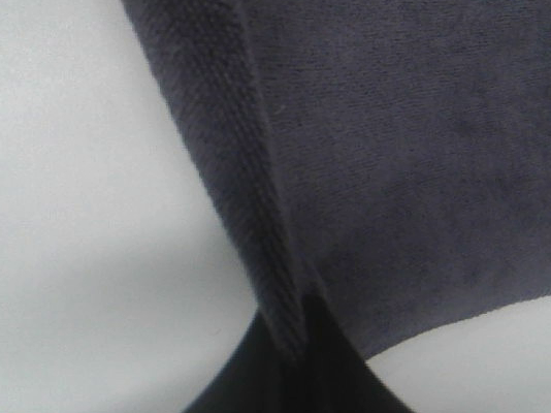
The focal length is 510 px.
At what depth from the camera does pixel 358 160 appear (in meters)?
0.139

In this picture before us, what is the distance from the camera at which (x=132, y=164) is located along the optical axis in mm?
142

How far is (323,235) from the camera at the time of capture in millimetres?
139

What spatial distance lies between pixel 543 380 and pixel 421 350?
54 mm

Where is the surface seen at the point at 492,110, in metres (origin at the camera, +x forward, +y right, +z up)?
(0.152, 0.064, 0.028)

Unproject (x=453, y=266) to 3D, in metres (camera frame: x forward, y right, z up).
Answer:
(0.156, 0.054, -0.018)

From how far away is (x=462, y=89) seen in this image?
147mm

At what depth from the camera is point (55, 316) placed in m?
0.139

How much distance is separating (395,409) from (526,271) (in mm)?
112

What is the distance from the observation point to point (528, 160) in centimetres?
15.9

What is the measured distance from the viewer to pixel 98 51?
0.137 meters

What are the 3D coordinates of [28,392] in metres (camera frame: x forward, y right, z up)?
(0.139, -0.065, -0.049)

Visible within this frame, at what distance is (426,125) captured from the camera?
146 millimetres

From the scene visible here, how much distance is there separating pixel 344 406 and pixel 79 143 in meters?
0.099

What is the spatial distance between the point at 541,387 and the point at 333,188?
0.393ft

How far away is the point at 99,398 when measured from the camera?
14.4 cm

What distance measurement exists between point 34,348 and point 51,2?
0.292 feet

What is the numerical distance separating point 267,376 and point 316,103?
73 mm

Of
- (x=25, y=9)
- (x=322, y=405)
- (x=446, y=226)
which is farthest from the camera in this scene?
(x=446, y=226)

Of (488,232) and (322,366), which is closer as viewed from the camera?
(322,366)

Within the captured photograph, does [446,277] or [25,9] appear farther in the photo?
[446,277]

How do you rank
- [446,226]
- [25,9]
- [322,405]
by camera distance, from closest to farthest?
[322,405]
[25,9]
[446,226]

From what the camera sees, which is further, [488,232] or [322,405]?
[488,232]
